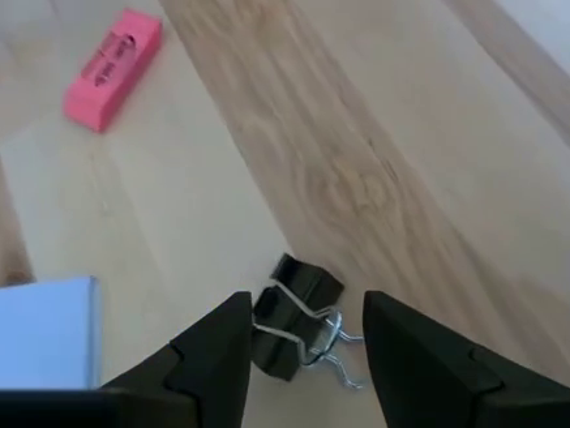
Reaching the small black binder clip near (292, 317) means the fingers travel 0.2 inches left, 0.2 inches down and 0.3 inches forward.
